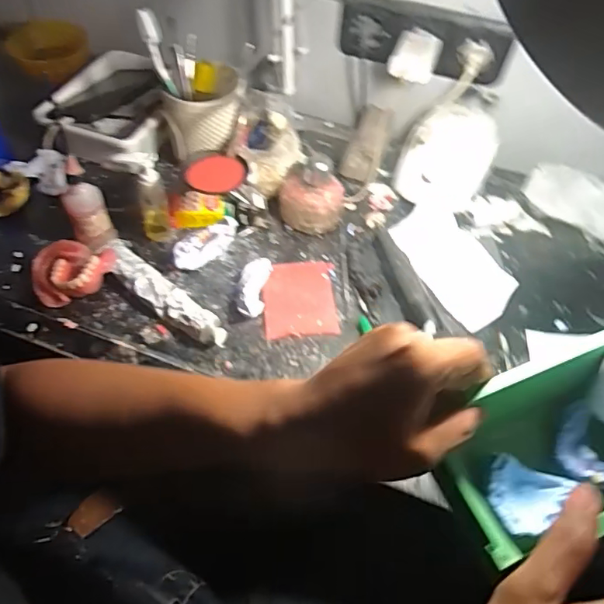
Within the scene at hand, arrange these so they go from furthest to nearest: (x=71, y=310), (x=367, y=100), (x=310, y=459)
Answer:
(x=367, y=100) → (x=71, y=310) → (x=310, y=459)

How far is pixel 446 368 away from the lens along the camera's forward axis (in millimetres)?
283

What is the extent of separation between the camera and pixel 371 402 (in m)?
0.287

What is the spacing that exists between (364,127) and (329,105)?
70 mm

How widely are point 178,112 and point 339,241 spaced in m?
0.241

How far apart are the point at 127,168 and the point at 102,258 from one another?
0.586 feet

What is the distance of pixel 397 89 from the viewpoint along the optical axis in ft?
2.377

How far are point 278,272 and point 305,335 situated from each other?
89 millimetres

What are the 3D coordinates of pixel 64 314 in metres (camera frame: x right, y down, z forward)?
(-0.247, 0.013, 0.534)

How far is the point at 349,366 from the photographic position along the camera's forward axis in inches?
11.75

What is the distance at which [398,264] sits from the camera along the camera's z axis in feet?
1.886

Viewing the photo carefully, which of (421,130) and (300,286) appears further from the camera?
(421,130)

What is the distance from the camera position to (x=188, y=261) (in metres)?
0.563

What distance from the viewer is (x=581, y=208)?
2.107ft

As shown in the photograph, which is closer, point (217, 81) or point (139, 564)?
point (139, 564)

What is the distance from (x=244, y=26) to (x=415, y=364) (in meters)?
0.643

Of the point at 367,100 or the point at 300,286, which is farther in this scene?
the point at 367,100

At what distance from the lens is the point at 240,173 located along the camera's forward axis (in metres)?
0.532

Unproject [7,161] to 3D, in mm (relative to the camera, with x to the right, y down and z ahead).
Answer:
(-361, -172, 627)

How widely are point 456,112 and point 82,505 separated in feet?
2.129

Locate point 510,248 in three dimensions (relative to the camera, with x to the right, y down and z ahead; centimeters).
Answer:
(26.1, -6.6, 64.0)

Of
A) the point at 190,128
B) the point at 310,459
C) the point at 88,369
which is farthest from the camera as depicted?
the point at 190,128

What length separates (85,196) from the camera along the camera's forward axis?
0.533 meters
